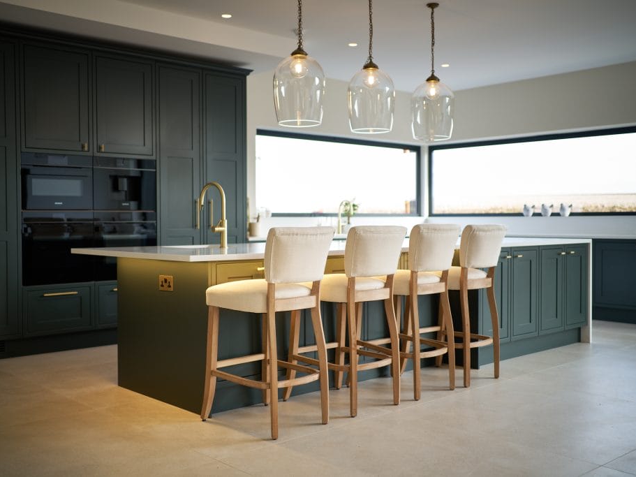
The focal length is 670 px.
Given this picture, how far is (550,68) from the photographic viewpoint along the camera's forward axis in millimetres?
7248

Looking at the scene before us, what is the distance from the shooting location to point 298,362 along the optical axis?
3.83 meters

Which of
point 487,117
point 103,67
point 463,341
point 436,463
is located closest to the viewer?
point 436,463

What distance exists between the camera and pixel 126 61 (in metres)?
5.47

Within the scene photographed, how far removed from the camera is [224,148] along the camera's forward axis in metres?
6.19

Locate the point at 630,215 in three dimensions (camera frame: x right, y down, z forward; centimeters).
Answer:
(334, -25, 715)

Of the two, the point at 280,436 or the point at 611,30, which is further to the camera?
the point at 611,30

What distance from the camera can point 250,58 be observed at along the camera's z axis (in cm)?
604

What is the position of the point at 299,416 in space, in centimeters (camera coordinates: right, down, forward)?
(-9, 91, 342)

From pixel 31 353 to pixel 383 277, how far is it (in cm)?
280

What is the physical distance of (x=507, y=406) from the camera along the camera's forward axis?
3.57 m

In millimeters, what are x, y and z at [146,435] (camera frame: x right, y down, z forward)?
(-798, 915, 3092)

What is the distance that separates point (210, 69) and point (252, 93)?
0.96 metres

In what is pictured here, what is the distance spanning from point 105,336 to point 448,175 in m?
5.31

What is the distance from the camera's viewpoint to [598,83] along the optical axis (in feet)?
23.6

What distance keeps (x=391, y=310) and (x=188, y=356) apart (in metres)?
1.11

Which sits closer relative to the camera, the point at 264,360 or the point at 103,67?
the point at 264,360

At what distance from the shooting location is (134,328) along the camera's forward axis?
3888mm

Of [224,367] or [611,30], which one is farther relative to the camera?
[611,30]

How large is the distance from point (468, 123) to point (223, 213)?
531 cm

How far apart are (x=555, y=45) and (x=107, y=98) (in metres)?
4.07

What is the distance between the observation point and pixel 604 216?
24.2ft

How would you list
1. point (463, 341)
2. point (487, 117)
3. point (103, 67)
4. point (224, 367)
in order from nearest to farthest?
point (224, 367) → point (463, 341) → point (103, 67) → point (487, 117)
